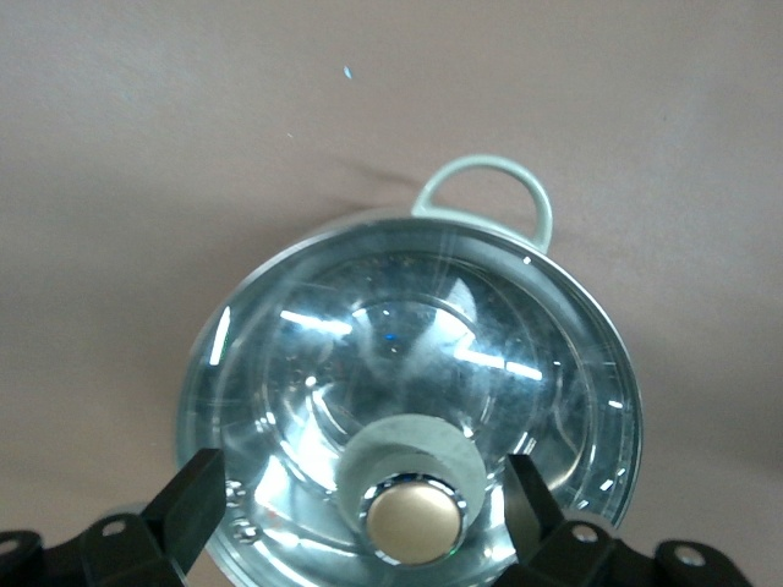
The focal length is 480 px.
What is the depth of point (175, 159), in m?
0.344
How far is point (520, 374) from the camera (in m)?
0.286
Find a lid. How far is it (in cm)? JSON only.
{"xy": [436, 324], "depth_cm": 28.7}
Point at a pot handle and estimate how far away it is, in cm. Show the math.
Location: (507, 168)
Edge pixels: (430, 178), (550, 213)
Size in the image = √((550 − 430)² + (213 − 178)²) = 125 px
Real size ≈ 9.5 cm
Distance from the camera = focal length × real size ÷ size in the image = 480 × 9.5 ÷ 125 = 36.5 cm
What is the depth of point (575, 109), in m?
0.345
